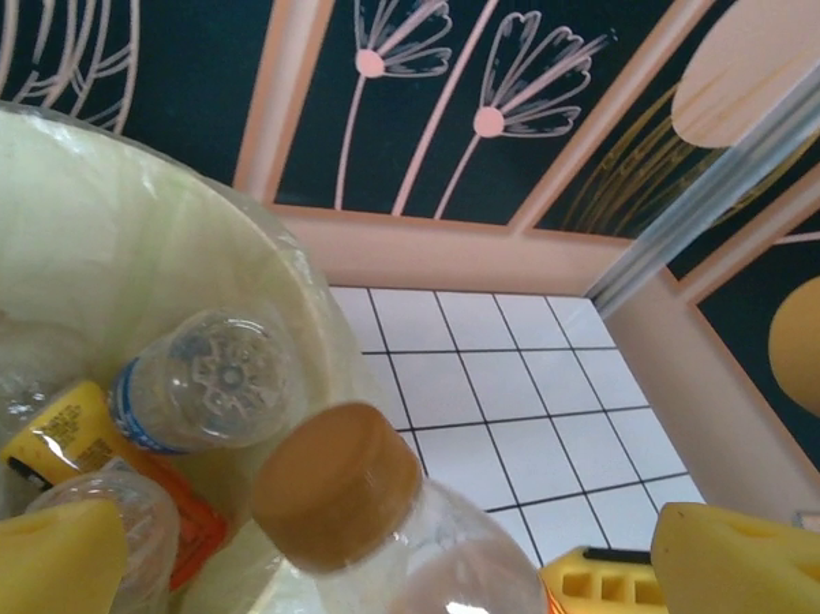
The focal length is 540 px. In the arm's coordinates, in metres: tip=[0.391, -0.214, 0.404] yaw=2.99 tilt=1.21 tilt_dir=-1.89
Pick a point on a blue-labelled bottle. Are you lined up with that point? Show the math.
Blue-labelled bottle: at (199, 382)
Where the gripper would land, going straight down: (325, 581)
Offset right in the image ≈ -0.035 m
Offset up in the image ≈ 0.104 m
Image right, in the arm's axes = (cos(yaw), sin(yaw)) = (cos(2.99), sin(2.99)) = (-0.989, 0.151)
Image up, in the arm's axes = (-sin(yaw), cos(yaw)) = (-0.151, -0.989)
Move = offset right × image right + offset up × image up = -0.035 × (-0.989, 0.151) + 0.104 × (-0.151, -0.989) = (0.019, -0.108) m
New position = tip + move = (0.391, -0.214) + (0.019, -0.108) = (0.410, -0.322) m
Length of the move = √(0.019² + (-0.108)²) = 0.110 m
Lined up (within 0.02 m)? 0.110 ≥ 0.02, so no
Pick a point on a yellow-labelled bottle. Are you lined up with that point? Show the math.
Yellow-labelled bottle: at (63, 437)
Where the gripper would land, going straight down: (325, 581)
Offset right in the image ≈ -0.097 m
Offset up in the image ≈ 0.112 m
Image right, in the arm's axes = (cos(yaw), sin(yaw)) = (cos(2.99), sin(2.99)) = (-0.989, 0.151)
Image up, in the arm's axes = (-sin(yaw), cos(yaw)) = (-0.151, -0.989)
Move = offset right × image right + offset up × image up = -0.097 × (-0.989, 0.151) + 0.112 × (-0.151, -0.989) = (0.079, -0.125) m
New position = tip + move = (0.391, -0.214) + (0.079, -0.125) = (0.470, -0.339) m
Length of the move = √(0.079² + (-0.125)²) = 0.148 m
Lined up (within 0.02 m)? 0.148 ≥ 0.02, so no
